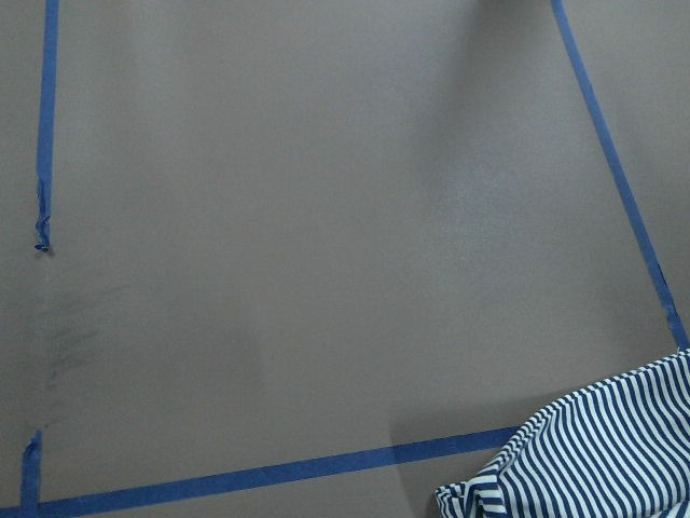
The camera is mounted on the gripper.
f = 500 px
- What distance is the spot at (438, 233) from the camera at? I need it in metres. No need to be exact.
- 0.34 metres, roughly.
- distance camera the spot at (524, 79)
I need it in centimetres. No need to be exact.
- About 39 centimetres from the camera.
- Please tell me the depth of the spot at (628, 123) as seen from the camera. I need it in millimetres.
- The depth is 381 millimetres.
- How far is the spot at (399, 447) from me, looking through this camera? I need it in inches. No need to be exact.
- Its depth is about 11 inches.
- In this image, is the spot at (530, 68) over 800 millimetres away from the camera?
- Nope
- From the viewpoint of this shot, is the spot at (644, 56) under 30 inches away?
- Yep
